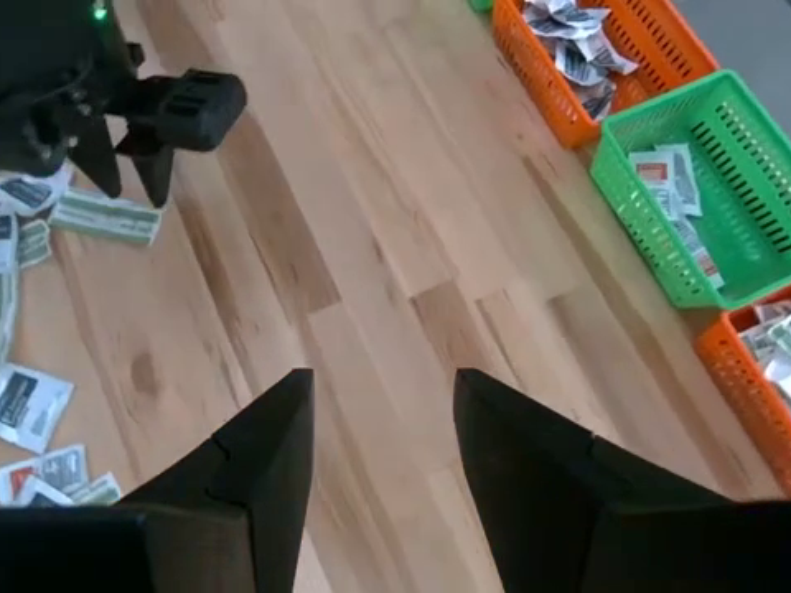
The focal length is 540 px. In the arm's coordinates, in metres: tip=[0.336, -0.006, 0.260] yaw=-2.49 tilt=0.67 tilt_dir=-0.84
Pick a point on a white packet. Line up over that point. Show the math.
White packet: at (22, 410)
Where the gripper would land: (380, 443)
Offset right in the image ≈ -0.250 m
Offset up in the image ≈ 0.021 m
Image right, in the arm's axes = (cos(yaw), sin(yaw)) = (cos(-2.49), sin(-2.49)) = (-0.795, -0.606)
Image up, in the arm's axes = (-sin(yaw), cos(yaw)) = (0.606, -0.795)
Move = offset right * image right + offset up * image up = -0.250 * (-0.795, -0.606) + 0.021 * (0.606, -0.795) = (0.211, 0.135) m
Goal = tip + move = (0.336, -0.006) + (0.211, 0.135) = (0.547, 0.129) m
Length of the move = sqrt(0.211^2 + 0.135^2) = 0.250 m
Already lined up (within 0.02 m)? 0.250 >= 0.02, so no
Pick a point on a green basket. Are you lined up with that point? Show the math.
Green basket: at (776, 229)
Where the gripper would land: (380, 443)
Offset right in the image ≈ 0.292 m
Offset up in the image ≈ 0.151 m
Image right, in the arm's axes = (cos(yaw), sin(yaw)) = (cos(-2.49), sin(-2.49)) = (-0.795, -0.606)
Image up, in the arm's axes = (-sin(yaw), cos(yaw)) = (0.606, -0.795)
Move = offset right * image right + offset up * image up = 0.292 * (-0.795, -0.606) + 0.151 * (0.606, -0.795) = (-0.141, -0.297) m
Goal = tip + move = (0.336, -0.006) + (-0.141, -0.297) = (0.195, -0.303) m
Length of the move = sqrt((-0.141)^2 + (-0.297)^2) = 0.329 m
Lined up (within 0.02 m)? 0.329 >= 0.02, so no
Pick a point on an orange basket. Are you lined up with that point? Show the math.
Orange basket: at (651, 35)
Where the gripper would land: (380, 443)
Offset right in the image ≈ 0.220 m
Offset up in the image ≈ 0.310 m
Image right, in the arm's axes = (cos(yaw), sin(yaw)) = (cos(-2.49), sin(-2.49)) = (-0.795, -0.606)
Image up, in the arm's axes = (-sin(yaw), cos(yaw)) = (0.606, -0.795)
Move = offset right * image right + offset up * image up = 0.220 * (-0.795, -0.606) + 0.310 * (0.606, -0.795) = (0.013, -0.380) m
Goal = tip + move = (0.336, -0.006) + (0.013, -0.380) = (0.349, -0.386) m
Length of the move = sqrt(0.013^2 + (-0.380)^2) = 0.380 m
Lined up (within 0.02 m)? 0.380 >= 0.02, so no
